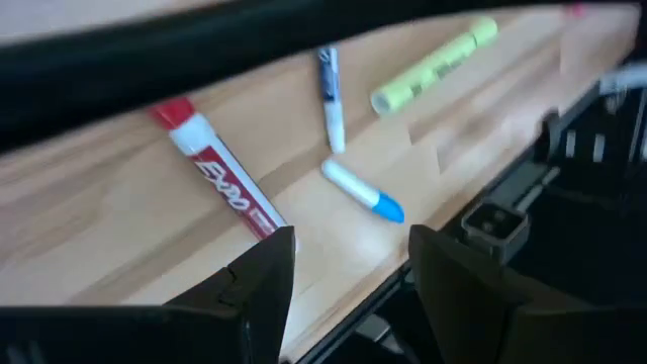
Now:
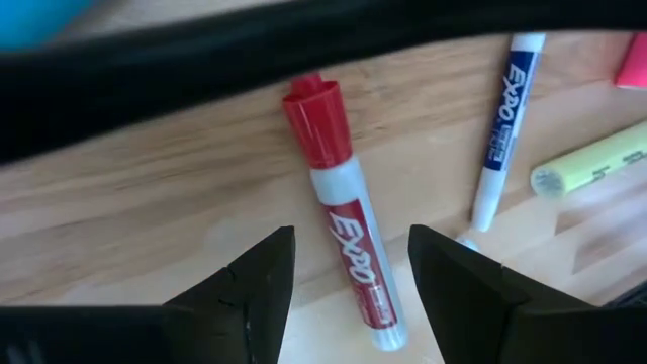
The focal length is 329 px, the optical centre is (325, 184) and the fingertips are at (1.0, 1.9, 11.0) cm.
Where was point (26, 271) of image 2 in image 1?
out of view
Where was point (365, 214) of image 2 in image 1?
[221, 156]
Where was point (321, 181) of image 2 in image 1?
[177, 138]
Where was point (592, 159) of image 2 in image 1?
[411, 78]
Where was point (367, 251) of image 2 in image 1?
[234, 183]
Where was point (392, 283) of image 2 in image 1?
[270, 206]
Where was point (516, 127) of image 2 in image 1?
[334, 65]
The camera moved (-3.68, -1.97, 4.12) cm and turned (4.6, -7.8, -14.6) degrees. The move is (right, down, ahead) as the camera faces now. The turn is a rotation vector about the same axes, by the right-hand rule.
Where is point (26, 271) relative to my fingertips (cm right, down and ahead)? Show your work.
In image 1: out of view, so can't triangulate
Estimated depth: about 9.3 cm
Right of the camera = (x - centre x) * depth / focal length = (26 - 325) * 9.3 / 329 = -8.5 cm
Down from the camera = (y - centre y) * depth / focal length = (271 - 184) * 9.3 / 329 = 2.5 cm
From the fingertips = (right, down, depth) - fingertips = (-8.5, 2.5, 9.3) - (1.0, 1.9, 11.0) = (-9.5, 0.6, -1.7) cm
Between the fingers? no
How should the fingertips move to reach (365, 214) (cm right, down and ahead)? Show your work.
In image 1: (221, 156)
Lens distortion: small
With the camera's turn undone = (221, 156) rotated by (-4.6, 7.8, 14.6) degrees = (275, 164)
Disparity in x = 275 - 365 = -90 px
Pixels from centre = 275 - 325 = -50 px
Depth = (focal length * move right - pixels from centre * move ahead) / disparity = (329 * (-3.68) - (-50) * 4.12) / (-90) = (-1210.72 - (-206)) / (-90) = -1004.72 / (-90) = 11.2 cm
Right of the camera = (x - centre x) * depth / focal length = (365 - 325) * 11.2 / 329 = 1.4 cm
Down from the camera = (y - centre y) * depth / focal length = (214 - 184) * 11.2 / 329 = 1.0 cm
From the fingertips = (right, down, depth) - fingertips = (1.4, 1.0, 11.2) - (1.0, 1.9, 11.0) = (0.4, -0.9, 0.2) cm
Between the fingers? yes
